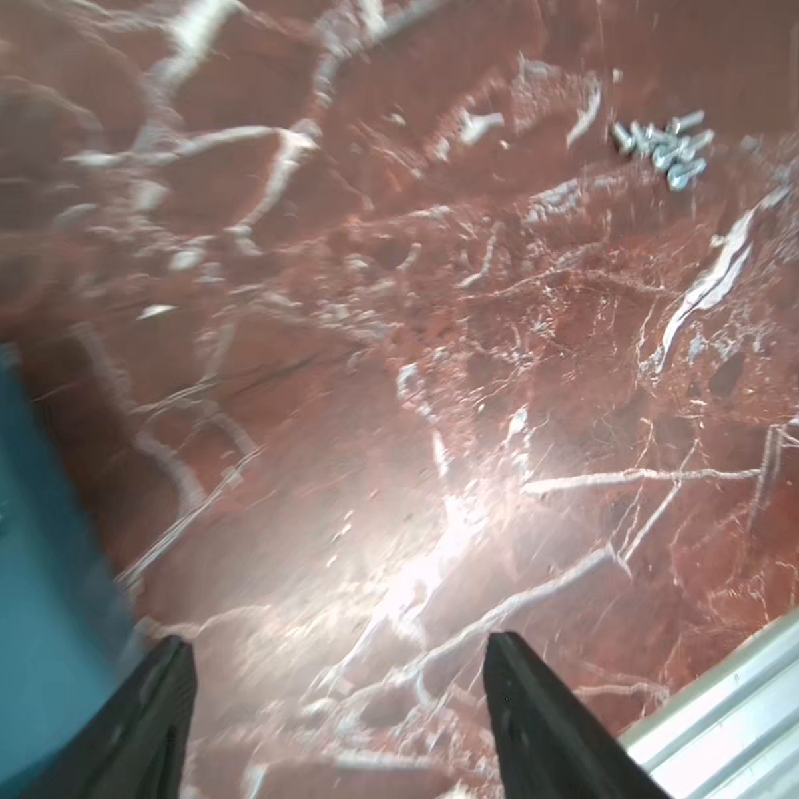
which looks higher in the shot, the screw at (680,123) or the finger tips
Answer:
The screw at (680,123)
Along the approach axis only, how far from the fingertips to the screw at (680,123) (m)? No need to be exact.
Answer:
0.22 metres
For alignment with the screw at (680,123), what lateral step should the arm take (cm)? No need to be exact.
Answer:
Right 19 centimetres
